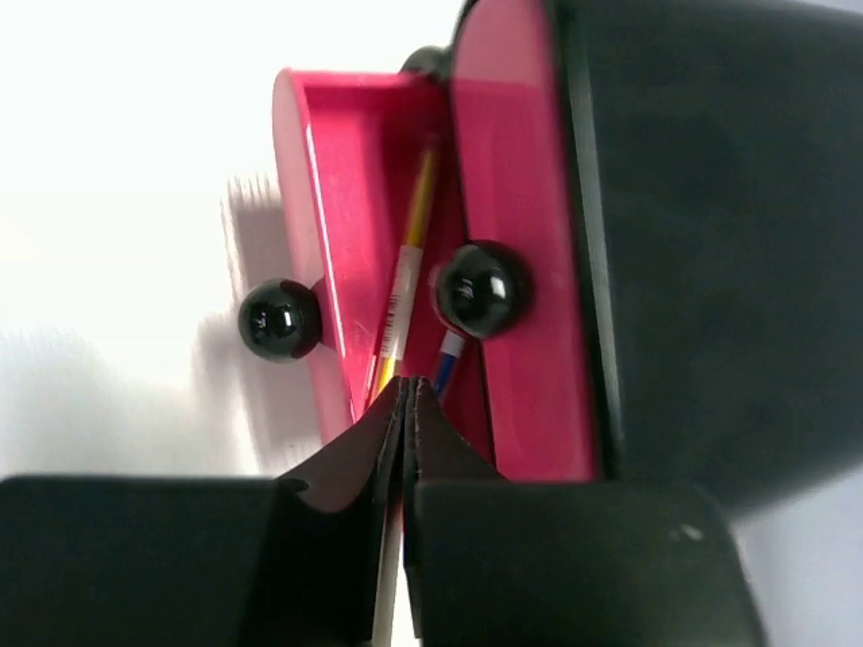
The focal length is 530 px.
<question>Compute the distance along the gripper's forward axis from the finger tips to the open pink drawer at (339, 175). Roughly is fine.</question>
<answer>Still 11 centimetres.</answer>
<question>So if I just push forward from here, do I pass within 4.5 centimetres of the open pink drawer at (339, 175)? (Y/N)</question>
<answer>Y</answer>
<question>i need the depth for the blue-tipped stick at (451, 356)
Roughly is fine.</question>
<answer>Close to 24 centimetres.</answer>
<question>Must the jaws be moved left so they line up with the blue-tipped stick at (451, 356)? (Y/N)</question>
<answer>N</answer>
